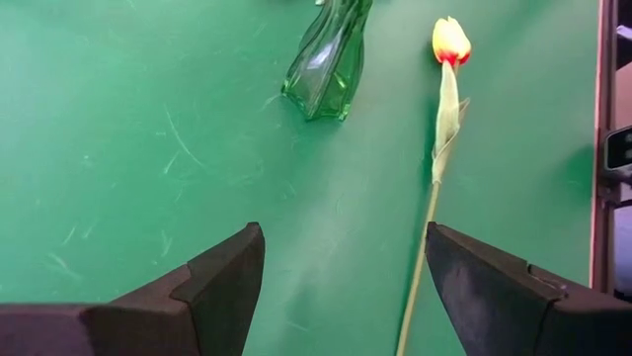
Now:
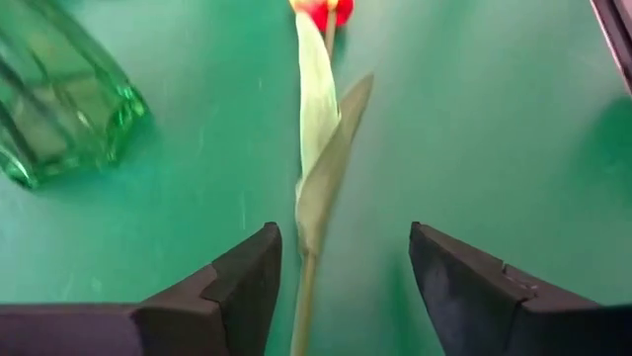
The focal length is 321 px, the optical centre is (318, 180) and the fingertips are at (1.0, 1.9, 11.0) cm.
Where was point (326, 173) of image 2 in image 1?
[448, 152]
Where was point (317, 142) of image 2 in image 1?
[446, 136]
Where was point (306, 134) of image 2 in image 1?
[440, 130]
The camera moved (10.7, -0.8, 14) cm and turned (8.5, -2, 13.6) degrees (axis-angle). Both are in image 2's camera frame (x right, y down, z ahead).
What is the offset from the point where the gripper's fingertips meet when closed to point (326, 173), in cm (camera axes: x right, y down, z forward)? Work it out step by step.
In image 1: (448, 152)
Lens distortion: small
Corrected for the turn = (448, 152) rotated by (-8.5, 2, -13.6) degrees = (455, 168)
Parallax in x = 455 - 326 = 129 px
Pixels from centre = 455 - 318 = 137 px
Depth = (focal length × move right - pixels from centre × move ahead) / parallax = (321 × 10.7 - 137 × 14) / 129 = (3434.7 - 1918) / 129 = 1516.7 / 129 = 11.8 cm
Right of the camera = (x - centre x) × depth / focal length = (326 - 318) × 11.8 / 321 = 0.3 cm
Down from the camera = (y - centre y) × depth / focal length = (173 - 180) × 11.8 / 321 = -0.3 cm
Offset = (right, down, depth) - fingertips = (0.3, -0.3, 11.8) - (1.0, 1.9, 11.0) = (-0.7, -2.2, 0.8) cm
Is that point where the fingertips would close? maybe
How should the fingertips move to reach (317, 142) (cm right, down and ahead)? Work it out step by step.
In image 1: (446, 136)
Lens distortion: small
Corrected for the turn = (446, 136) rotated by (-8.5, 2, -13.6) degrees = (449, 153)
Parallax in x = 449 - 317 = 132 px
Pixels from centre = 449 - 318 = 131 px
Depth = (focal length × move right - pixels from centre × move ahead) / parallax = (321 × 10.7 - 131 × 14) / 132 = (3434.7 - 1834) / 132 = 1600.7 / 132 = 12.1 cm
Right of the camera = (x - centre x) × depth / focal length = (317 - 318) × 12.1 / 321 = 0.0 cm
Down from the camera = (y - centre y) × depth / focal length = (142 - 180) × 12.1 / 321 = -1.4 cm
Offset = (right, down, depth) - fingertips = (0.0, -1.4, 12.1) - (1.0, 1.9, 11.0) = (-1.0, -3.3, 1.1) cm
Is that point where the fingertips would close? no
